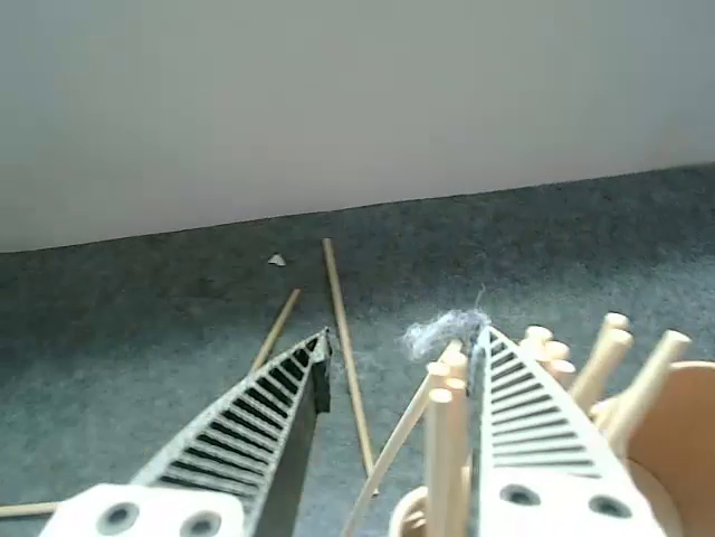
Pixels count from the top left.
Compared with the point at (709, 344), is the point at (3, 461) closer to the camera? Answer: yes
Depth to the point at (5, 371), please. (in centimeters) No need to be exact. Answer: 34
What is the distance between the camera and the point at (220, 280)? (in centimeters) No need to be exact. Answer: 39
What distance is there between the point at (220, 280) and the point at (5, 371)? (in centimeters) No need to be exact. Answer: 15
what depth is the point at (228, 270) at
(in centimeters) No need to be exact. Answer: 40
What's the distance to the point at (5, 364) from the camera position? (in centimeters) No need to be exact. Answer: 34
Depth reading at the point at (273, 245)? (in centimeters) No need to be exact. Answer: 42
